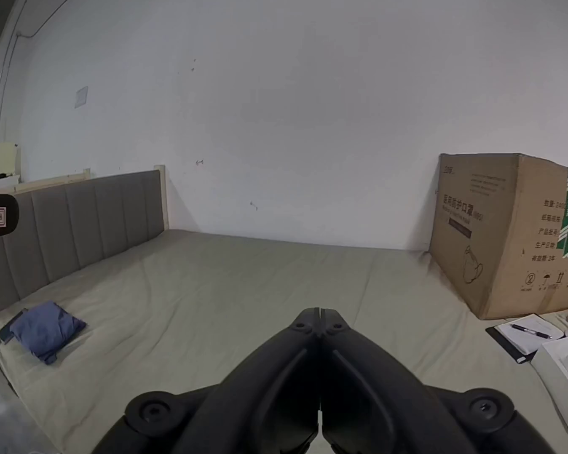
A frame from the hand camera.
**Find the distance between the spot at <151, 345> and the camera.**
483 mm

**Give the depth of the spot at <487, 384> relative to the camera.**
306 mm

**Which sits closer to the camera, the spot at <187, 74> or the spot at <191, 324>, in this frame?**
the spot at <191, 324>

**So how far away from us is the spot at <250, 257> in this picture?**
1014 mm

**From where this photo was taken, how far away is the spot at <387, 190>?**
1061 mm

**Straight-line distance, the spot at <487, 384> to the spot at <461, 101>?**
1179 mm

